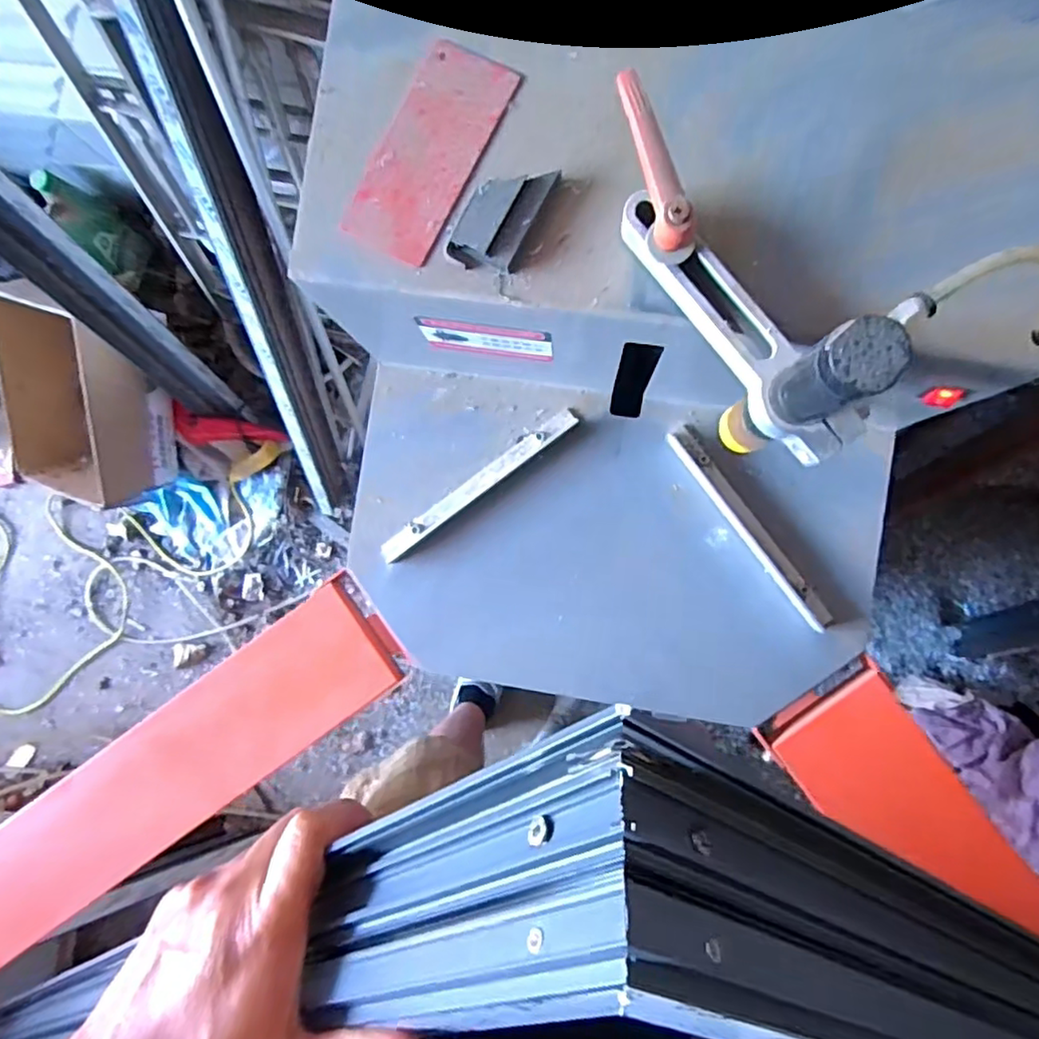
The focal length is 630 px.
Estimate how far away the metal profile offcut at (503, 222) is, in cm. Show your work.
Endpoints: (447, 256), (559, 173)
True size: about 9.1 cm
Size in pixels = sqrt((559 - 447)^2 + (256 - 173)^2) = 139 px
Depth = focal length * true size / size in pixels = 630 * 9.1 / 139 = 41.2 cm
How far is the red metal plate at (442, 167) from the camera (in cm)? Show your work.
Endpoints: (481, 56), (375, 252)
True size: about 15.1 cm
Size in pixels = sqrt((481 - 375)^2 + (252 - 56)^2) = 223 px
Depth = focal length * true size / size in pixels = 630 * 15.1 / 223 = 42.7 cm
